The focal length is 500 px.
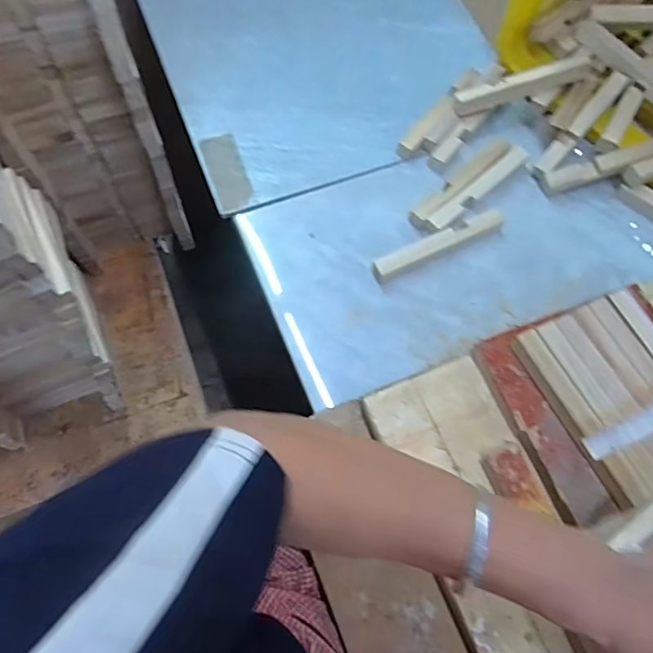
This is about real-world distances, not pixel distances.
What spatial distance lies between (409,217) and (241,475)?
387 mm

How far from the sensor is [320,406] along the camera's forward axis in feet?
1.520

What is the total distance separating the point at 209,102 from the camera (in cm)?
58.8

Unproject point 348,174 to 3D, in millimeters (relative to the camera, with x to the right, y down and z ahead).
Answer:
(25, -171, 566)

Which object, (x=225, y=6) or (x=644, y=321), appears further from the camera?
(x=225, y=6)

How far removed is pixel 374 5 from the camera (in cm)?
64.7

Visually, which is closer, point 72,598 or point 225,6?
point 72,598

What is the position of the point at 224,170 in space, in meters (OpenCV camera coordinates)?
(-0.114, -0.174, 0.562)

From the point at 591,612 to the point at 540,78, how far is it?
0.527 m

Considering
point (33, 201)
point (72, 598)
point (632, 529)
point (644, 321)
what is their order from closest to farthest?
point (72, 598) → point (632, 529) → point (644, 321) → point (33, 201)

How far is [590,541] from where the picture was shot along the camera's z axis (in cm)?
25.6

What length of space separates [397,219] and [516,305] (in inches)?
6.00

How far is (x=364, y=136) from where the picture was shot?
0.582 m

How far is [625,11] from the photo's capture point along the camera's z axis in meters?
0.600

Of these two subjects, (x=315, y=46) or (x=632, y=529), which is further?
(x=315, y=46)

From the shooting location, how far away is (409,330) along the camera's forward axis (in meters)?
0.502

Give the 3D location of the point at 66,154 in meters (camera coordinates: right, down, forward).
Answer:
(-0.313, -0.206, 0.603)

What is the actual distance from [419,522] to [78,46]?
0.531 m

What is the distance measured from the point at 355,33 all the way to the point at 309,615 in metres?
0.639

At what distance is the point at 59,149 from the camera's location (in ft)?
1.950

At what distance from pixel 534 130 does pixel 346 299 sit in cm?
30.7

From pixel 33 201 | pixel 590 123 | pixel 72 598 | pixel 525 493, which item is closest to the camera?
pixel 72 598

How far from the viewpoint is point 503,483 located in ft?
1.262
